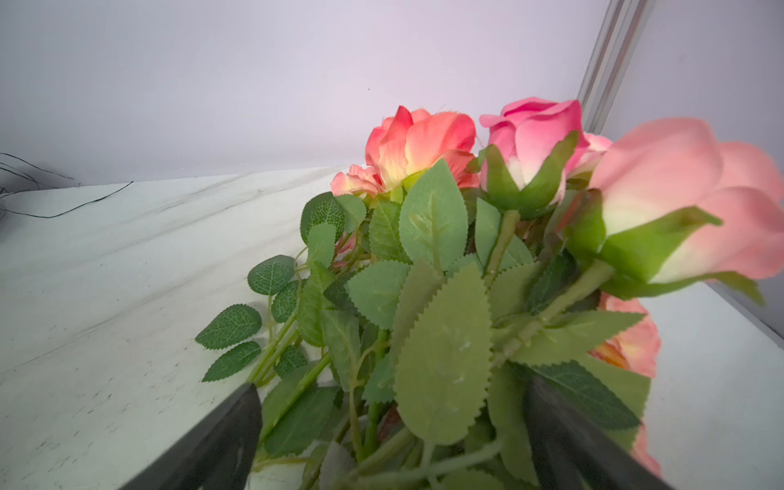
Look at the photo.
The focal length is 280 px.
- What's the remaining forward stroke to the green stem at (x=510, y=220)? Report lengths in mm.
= 49
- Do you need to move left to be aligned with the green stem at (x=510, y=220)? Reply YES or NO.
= NO.
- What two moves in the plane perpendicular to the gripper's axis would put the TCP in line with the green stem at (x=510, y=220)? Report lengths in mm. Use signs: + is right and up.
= (53, 42)
